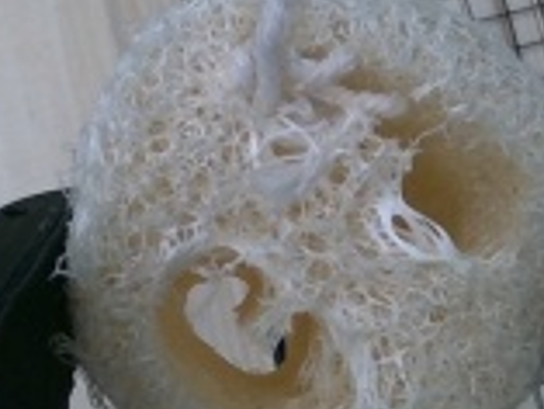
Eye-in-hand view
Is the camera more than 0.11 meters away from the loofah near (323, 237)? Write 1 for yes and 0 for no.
0
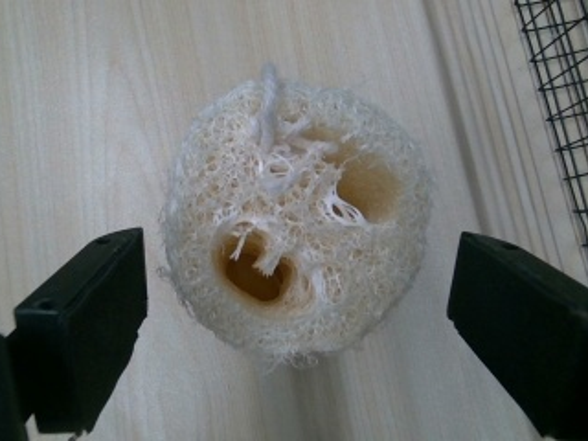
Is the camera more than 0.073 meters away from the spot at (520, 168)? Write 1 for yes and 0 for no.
1
